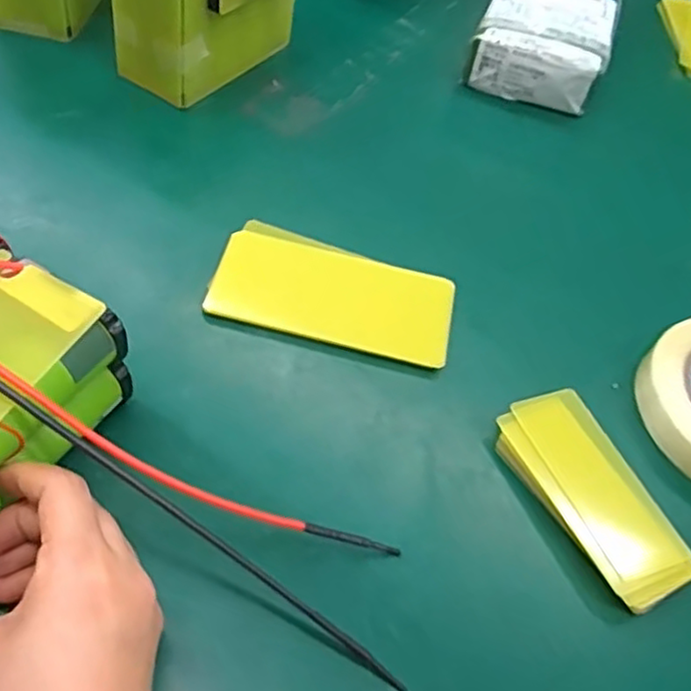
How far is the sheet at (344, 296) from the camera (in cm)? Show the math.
Edges: (217, 265), (452, 323)
True size ≈ 14.8 cm
Size in pixels = √((452 − 217)² + (323 − 265)²) = 242 px
Focal length ≈ 690 px
Distance = focal length × true size ÷ size in pixels = 690 × 14.8 ÷ 242 = 42.2 cm
